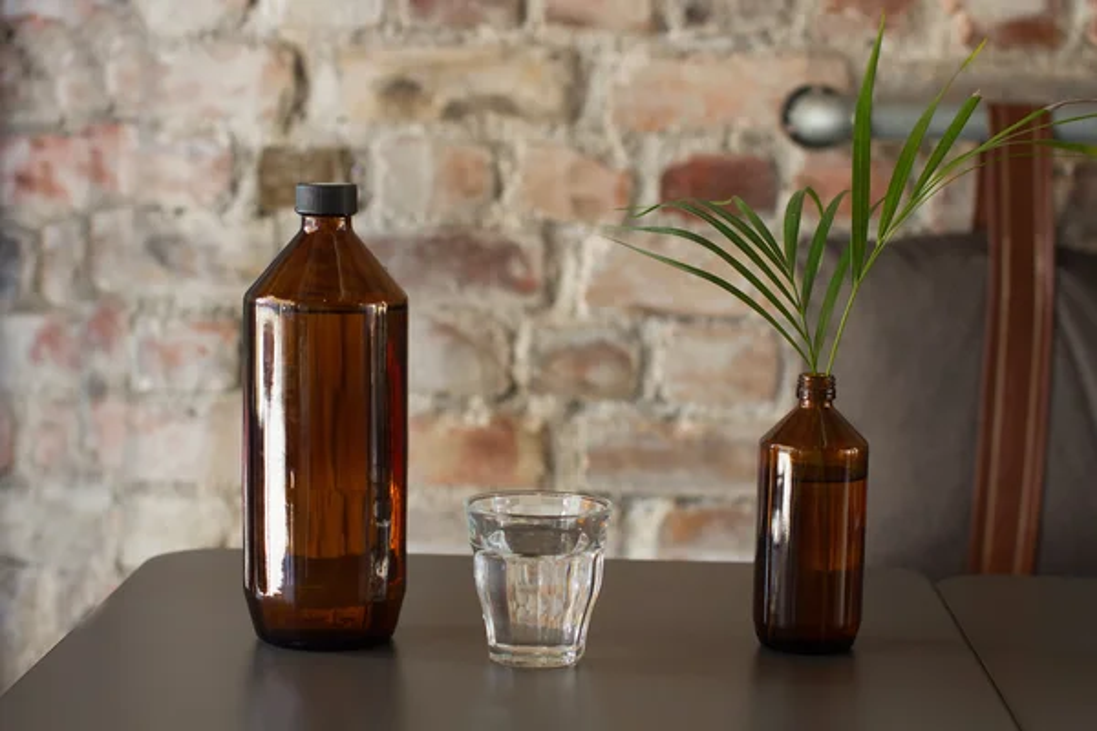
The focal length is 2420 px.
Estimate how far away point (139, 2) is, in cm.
188.0
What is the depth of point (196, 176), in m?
1.885
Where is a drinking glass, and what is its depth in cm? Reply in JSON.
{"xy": [538, 572], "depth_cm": 127.4}
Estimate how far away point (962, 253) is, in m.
1.732
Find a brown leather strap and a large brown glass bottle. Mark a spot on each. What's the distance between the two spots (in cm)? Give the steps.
Brown leather strap: at (1013, 349), depth ≈ 171.3 cm
Large brown glass bottle: at (324, 437), depth ≈ 128.9 cm
Gap across the image ≈ 45.1 cm
Depth gap = 171.3 − 128.9 = 42.4 cm
Straight-line distance = √(gap across the image² + depth gap²) = √(45.1² + 42.4²) = 61.9 cm
